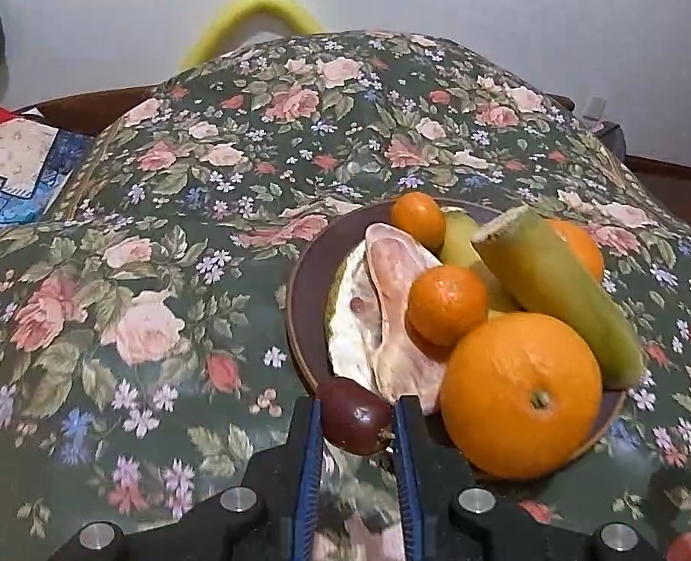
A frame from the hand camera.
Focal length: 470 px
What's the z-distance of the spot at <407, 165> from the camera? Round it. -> Roughly 46 centimeters.
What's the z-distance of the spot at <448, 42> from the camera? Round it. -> Roughly 65 centimeters.
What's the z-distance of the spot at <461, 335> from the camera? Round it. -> Roughly 20 centimeters.
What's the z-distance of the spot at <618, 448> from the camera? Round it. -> Roughly 20 centimeters.
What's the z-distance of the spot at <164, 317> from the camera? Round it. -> Roughly 23 centimeters.
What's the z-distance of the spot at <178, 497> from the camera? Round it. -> Roughly 17 centimeters.
